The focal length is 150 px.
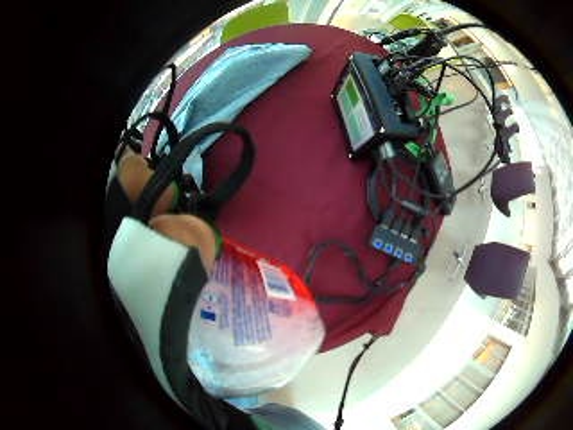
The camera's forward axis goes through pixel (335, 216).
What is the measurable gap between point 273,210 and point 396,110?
8.09 inches

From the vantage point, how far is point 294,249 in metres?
0.210

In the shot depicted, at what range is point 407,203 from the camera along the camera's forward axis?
16.2cm

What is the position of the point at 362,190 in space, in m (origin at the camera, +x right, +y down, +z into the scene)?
(0.044, -0.043, 0.237)

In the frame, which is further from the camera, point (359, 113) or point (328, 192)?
point (328, 192)

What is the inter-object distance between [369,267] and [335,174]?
0.174 m

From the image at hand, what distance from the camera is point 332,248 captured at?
23.0 cm

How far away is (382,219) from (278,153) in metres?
0.192

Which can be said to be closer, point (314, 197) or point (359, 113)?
point (359, 113)

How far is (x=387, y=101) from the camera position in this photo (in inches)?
4.90

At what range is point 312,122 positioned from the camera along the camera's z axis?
0.200 meters

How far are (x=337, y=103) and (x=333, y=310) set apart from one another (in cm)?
36.1

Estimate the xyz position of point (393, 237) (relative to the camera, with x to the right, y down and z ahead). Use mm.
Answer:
(90, 33, 219)

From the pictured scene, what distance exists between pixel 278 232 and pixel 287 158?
0.107m

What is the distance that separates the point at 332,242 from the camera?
0.218 m

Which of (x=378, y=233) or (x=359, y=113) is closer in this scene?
(x=359, y=113)

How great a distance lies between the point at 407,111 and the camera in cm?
12.6

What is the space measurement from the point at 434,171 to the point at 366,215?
0.542 feet

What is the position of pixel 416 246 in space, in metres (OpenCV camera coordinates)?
(0.129, 0.048, 0.211)

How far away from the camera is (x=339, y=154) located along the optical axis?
8.62 inches

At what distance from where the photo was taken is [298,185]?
8.02 inches
